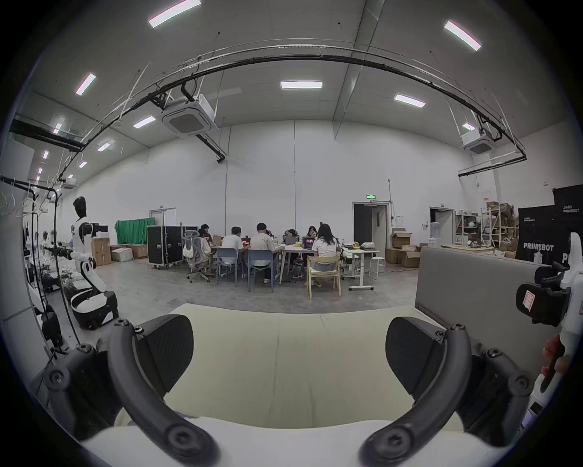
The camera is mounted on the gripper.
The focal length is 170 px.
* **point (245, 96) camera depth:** 431.4 centimeters.
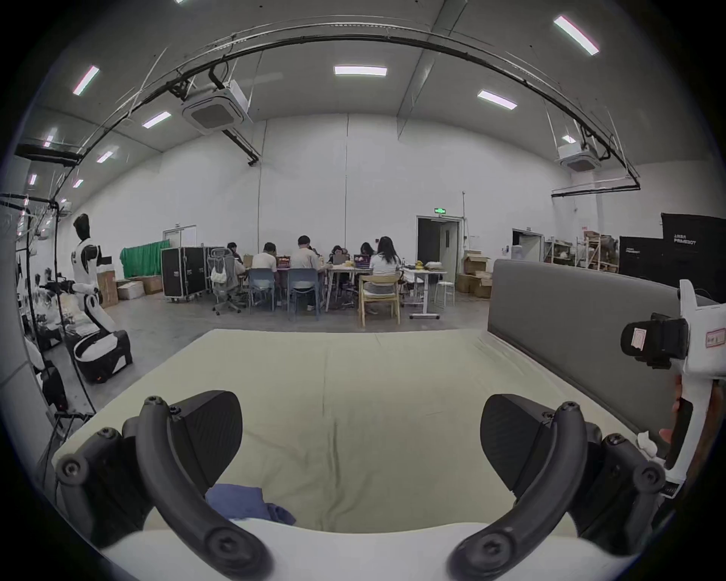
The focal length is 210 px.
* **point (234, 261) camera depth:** 319.1 centimeters.
